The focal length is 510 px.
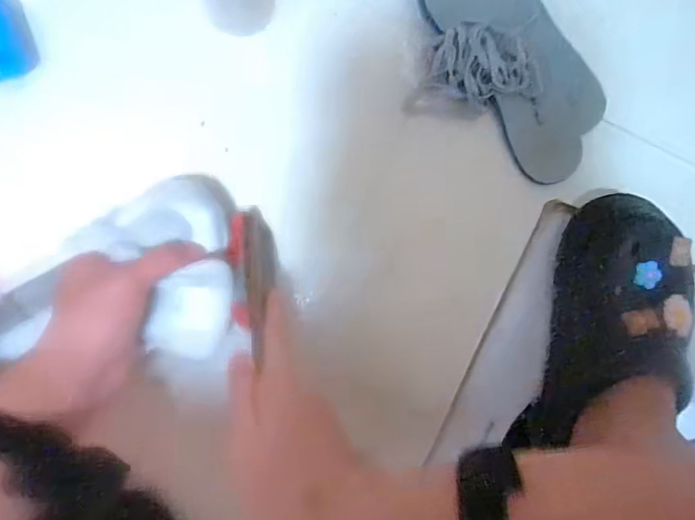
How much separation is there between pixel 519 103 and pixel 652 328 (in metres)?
0.20

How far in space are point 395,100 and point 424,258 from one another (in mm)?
135

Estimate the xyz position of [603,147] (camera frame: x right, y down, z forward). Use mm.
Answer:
(468, -206, 930)

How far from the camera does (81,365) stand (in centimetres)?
29.1

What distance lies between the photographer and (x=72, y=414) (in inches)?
11.24

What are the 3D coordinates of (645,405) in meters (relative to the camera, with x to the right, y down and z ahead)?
(0.221, 0.107, 0.376)

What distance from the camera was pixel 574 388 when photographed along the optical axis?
419 mm

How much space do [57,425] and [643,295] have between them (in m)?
0.40

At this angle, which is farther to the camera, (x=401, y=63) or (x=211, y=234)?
(x=401, y=63)

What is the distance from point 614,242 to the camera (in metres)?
0.41

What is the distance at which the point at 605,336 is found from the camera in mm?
404

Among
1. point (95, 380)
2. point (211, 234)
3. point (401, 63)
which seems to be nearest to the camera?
point (95, 380)

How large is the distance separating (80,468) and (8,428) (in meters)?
0.05

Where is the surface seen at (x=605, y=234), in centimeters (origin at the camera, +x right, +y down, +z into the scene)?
(20.8, -2.1, 41.0)

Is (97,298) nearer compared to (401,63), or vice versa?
(97,298)

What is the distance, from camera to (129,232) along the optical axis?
35.6 cm

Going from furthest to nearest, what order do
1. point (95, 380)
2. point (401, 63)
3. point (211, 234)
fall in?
point (401, 63)
point (211, 234)
point (95, 380)

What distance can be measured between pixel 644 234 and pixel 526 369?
0.478 feet

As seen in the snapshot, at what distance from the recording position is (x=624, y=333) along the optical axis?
39.4 cm

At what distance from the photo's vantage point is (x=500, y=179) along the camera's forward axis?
0.43m

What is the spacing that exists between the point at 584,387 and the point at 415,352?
0.457ft

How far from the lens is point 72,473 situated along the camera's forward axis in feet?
0.93

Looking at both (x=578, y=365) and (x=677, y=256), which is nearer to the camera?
(x=677, y=256)
